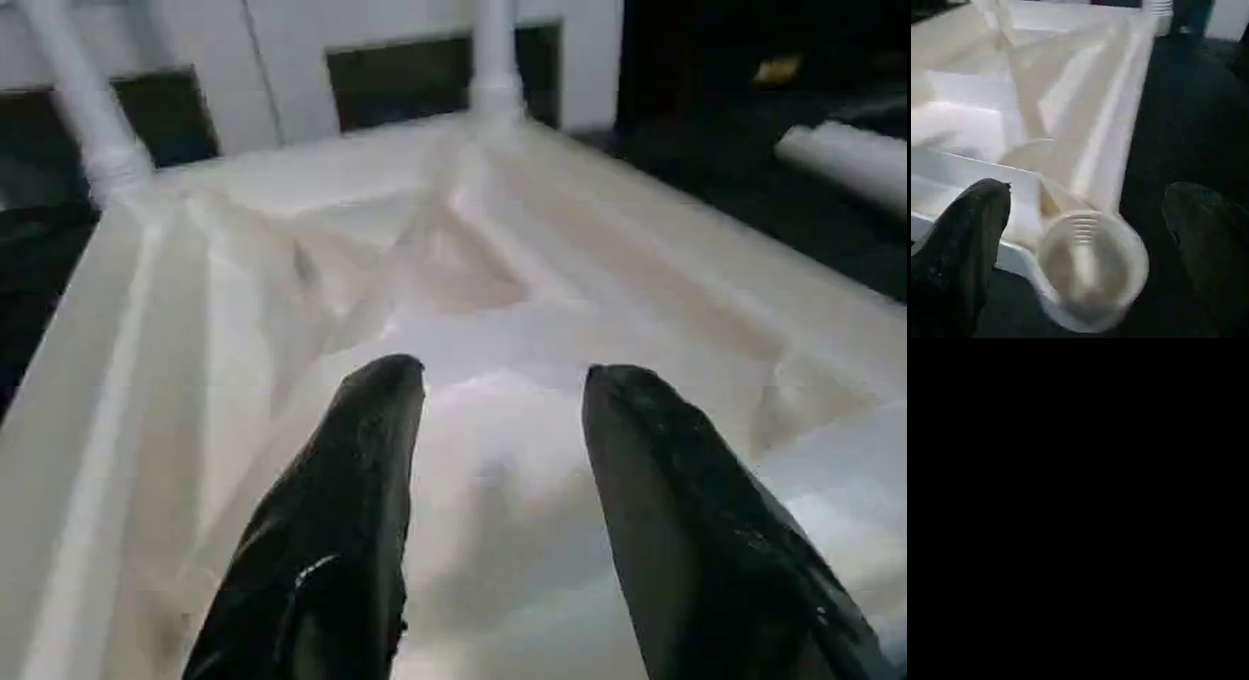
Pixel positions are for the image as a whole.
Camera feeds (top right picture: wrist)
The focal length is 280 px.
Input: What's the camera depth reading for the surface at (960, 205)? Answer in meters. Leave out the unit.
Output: 0.071
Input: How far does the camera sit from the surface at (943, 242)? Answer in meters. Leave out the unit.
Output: 0.060
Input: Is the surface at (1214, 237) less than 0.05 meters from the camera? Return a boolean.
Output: false
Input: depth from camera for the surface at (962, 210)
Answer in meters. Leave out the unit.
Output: 0.069
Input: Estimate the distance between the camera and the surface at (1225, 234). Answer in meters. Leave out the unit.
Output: 0.074
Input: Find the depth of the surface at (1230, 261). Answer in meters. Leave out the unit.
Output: 0.072
